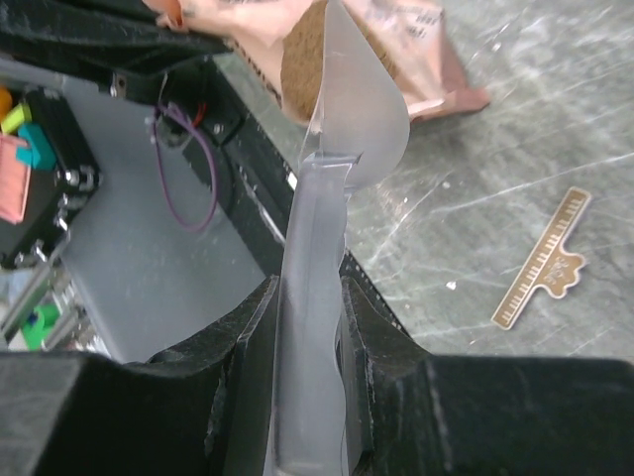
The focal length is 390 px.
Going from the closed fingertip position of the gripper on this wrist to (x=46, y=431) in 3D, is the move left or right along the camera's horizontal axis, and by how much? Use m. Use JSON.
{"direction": "left", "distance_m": 0.017}

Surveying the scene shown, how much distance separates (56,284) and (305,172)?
0.810 meters

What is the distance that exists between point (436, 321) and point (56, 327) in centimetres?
72.4

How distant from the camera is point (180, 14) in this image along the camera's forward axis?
0.751 ft

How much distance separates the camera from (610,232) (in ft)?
1.140

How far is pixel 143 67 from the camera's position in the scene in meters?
0.276

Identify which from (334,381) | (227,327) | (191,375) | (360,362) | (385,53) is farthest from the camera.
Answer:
(385,53)

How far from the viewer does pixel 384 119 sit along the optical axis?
0.557 ft

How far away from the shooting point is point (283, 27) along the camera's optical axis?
0.733 ft

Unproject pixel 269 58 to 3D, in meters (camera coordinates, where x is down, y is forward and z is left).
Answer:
(-0.108, 0.236, 0.033)

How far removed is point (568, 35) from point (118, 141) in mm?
643

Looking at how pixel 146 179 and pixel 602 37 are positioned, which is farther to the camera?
pixel 146 179

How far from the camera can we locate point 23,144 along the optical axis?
0.635 m

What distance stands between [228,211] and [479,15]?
38.1 cm

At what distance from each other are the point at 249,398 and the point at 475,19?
432 mm

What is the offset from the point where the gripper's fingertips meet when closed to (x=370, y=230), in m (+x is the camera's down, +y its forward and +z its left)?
(-0.025, 0.306, -0.060)

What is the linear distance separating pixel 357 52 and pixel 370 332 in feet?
0.413

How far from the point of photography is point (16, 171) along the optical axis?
66.7 centimetres

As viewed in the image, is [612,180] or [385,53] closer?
[385,53]

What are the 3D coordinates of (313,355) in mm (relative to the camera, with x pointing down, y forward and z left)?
(41, 132, 4)

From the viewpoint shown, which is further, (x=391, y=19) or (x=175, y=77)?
(x=175, y=77)

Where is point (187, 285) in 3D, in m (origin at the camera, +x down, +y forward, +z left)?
(0.075, 0.593, 0.208)

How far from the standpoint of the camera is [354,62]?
0.166 metres

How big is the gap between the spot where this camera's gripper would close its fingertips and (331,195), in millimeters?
40

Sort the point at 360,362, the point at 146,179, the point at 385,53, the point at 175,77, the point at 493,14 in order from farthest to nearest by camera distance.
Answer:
1. the point at 146,179
2. the point at 175,77
3. the point at 493,14
4. the point at 385,53
5. the point at 360,362

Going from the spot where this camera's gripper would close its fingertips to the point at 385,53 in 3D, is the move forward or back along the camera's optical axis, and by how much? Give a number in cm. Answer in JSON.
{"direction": "forward", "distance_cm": 11.0}

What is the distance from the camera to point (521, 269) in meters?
0.380
